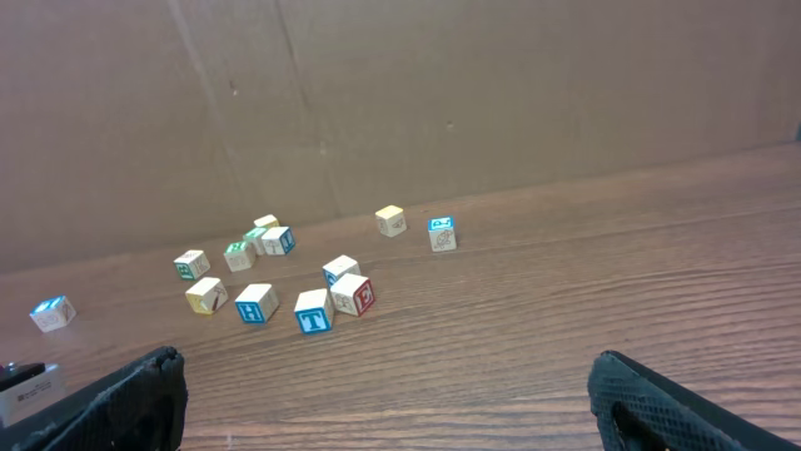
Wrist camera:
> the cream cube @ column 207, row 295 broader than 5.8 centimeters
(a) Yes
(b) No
b
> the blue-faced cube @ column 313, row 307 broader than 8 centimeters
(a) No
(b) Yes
a
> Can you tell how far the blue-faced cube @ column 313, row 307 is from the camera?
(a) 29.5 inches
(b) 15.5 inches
b
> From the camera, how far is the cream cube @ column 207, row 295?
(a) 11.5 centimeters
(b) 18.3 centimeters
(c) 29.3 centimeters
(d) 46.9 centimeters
d
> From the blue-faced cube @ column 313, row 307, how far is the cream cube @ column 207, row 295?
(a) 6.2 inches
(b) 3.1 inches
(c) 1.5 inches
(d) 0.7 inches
a
